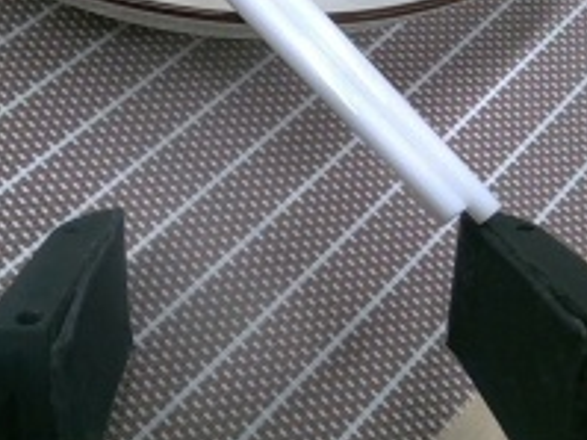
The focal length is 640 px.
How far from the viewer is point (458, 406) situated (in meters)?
0.124

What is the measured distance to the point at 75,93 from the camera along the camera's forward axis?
12.5cm

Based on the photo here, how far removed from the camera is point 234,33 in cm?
10.9

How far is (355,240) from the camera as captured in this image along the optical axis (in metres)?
0.129

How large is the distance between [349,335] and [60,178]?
0.063 meters

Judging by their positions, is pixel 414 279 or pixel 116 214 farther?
pixel 414 279

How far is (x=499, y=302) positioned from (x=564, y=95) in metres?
0.083

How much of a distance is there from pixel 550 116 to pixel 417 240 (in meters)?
0.046

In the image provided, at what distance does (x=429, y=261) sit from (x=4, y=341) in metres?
0.088

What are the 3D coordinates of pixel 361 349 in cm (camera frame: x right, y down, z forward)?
(1.2, 2.4, 12.3)

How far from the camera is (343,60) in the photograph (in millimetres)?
81

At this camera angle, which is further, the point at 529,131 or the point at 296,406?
the point at 529,131

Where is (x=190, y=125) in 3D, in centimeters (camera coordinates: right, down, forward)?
(-2.1, -1.9, 12.8)

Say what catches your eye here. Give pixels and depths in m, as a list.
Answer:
- chopstick (299,31): 0.080 m

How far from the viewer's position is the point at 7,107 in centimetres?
12.1

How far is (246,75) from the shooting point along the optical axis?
13.5 cm

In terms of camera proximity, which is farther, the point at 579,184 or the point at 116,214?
the point at 579,184

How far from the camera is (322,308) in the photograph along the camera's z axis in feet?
0.405
